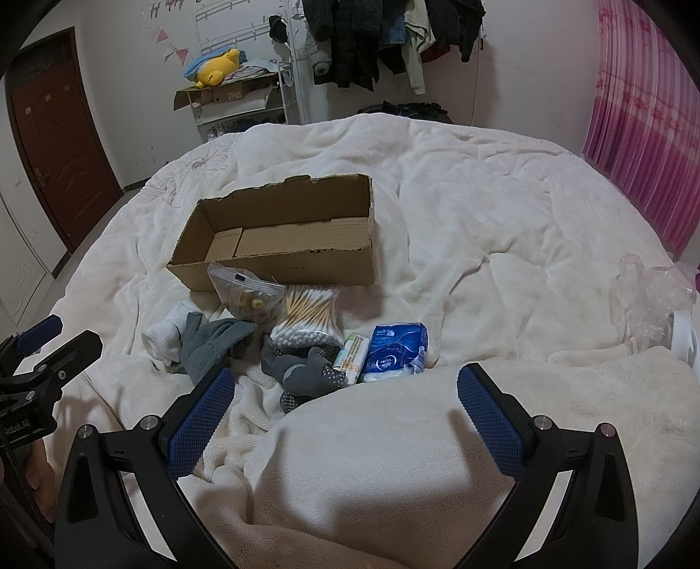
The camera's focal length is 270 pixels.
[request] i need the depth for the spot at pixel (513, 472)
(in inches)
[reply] About 2 in from the camera.
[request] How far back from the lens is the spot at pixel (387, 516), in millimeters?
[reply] The spot at pixel (387, 516) sits about 99 mm away.
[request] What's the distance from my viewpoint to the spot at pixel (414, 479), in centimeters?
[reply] Depth: 11 cm.
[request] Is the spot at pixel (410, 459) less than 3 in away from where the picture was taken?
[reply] no
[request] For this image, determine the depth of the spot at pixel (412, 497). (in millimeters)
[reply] 103 mm.
